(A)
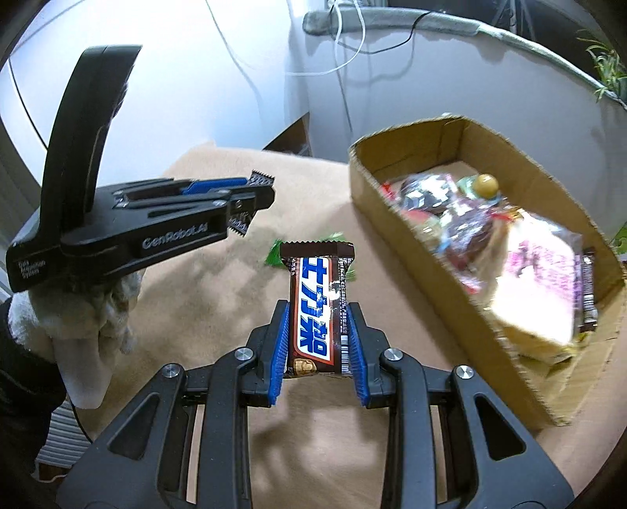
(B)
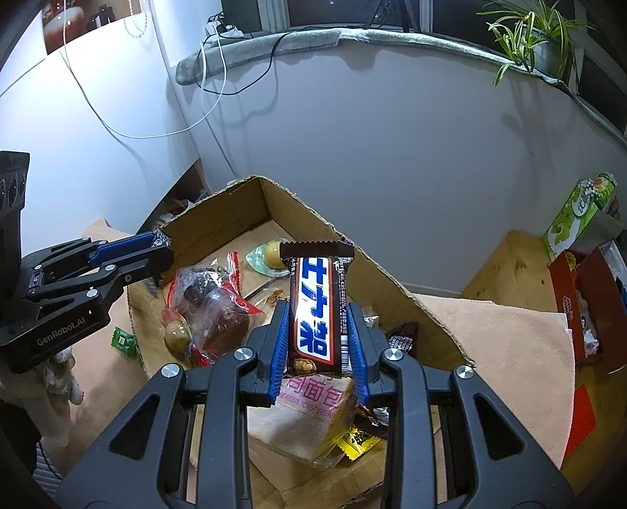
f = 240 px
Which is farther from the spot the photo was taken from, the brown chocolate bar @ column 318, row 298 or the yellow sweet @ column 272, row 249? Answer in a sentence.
Given the brown chocolate bar @ column 318, row 298 and the yellow sweet @ column 272, row 249, the farther one from the lens is the yellow sweet.
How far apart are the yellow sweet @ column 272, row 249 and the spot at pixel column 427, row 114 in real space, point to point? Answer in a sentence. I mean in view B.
The real-world distance between the yellow sweet @ column 272, row 249 and the spot at pixel column 427, row 114 is approximately 42.0 centimetres.
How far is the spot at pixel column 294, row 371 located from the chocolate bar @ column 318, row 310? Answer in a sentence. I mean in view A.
The spot at pixel column 294, row 371 and the chocolate bar @ column 318, row 310 are 3.0 centimetres apart.
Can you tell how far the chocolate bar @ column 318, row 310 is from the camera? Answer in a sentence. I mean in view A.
The camera's distance to the chocolate bar @ column 318, row 310 comes out to 10.8 centimetres.
